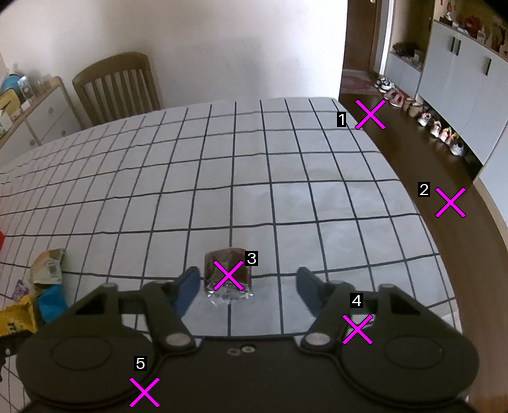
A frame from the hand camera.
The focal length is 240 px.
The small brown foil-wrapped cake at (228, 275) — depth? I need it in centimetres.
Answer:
14.9 centimetres
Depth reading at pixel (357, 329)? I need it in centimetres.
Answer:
13.5 centimetres
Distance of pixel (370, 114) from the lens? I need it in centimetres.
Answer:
159.6 centimetres
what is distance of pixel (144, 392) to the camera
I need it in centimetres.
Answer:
3.6 centimetres
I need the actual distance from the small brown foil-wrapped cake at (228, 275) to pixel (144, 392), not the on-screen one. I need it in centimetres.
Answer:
11.3 centimetres
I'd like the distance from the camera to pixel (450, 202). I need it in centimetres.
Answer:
105.5 centimetres
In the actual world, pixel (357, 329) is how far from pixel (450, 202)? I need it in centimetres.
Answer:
148.8 centimetres
